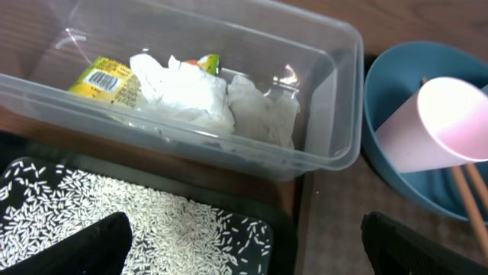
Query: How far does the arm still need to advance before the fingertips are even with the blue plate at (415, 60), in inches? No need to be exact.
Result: The blue plate at (415, 60) is 9 in ahead.
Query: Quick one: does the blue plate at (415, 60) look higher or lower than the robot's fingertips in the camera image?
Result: In the camera image, the blue plate at (415, 60) appears higher than the robot's fingertips.
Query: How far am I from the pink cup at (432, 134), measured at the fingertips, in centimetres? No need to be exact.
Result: It measures 18 cm.
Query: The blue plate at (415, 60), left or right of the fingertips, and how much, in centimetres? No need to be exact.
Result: 21 cm right to line up with the blue plate at (415, 60).
